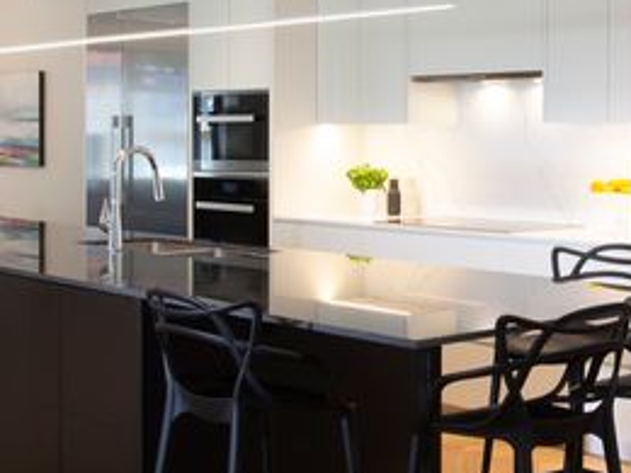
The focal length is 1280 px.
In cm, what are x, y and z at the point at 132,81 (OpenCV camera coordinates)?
(-114, -97, 796)

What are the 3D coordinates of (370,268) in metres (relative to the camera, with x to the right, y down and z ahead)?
(0.18, 0.10, 4.19)

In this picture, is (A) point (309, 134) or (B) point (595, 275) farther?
(A) point (309, 134)

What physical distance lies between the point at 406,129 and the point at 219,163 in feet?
3.55

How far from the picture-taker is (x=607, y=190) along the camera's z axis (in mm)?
6091

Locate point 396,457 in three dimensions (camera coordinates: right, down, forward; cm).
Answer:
(27, 72, 422)

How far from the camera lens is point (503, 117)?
6.78 metres

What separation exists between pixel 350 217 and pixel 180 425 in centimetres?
361

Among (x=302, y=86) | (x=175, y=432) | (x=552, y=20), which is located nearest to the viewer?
(x=175, y=432)

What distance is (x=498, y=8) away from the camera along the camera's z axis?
621cm

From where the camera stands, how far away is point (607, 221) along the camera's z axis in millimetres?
6294

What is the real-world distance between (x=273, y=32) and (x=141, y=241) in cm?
204

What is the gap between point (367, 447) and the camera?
4.13 meters

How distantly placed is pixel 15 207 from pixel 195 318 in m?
7.35

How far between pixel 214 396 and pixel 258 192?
3836mm

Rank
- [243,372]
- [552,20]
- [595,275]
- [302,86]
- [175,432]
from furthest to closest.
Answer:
[302,86] > [552,20] > [595,275] > [175,432] > [243,372]

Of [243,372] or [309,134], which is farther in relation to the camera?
[309,134]

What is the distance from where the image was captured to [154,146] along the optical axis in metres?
7.81

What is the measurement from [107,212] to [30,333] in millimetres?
943

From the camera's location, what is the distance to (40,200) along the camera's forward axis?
34.3 feet

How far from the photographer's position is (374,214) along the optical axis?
7128 mm

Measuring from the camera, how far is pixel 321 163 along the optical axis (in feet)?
23.7

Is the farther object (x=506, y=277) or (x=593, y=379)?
(x=506, y=277)
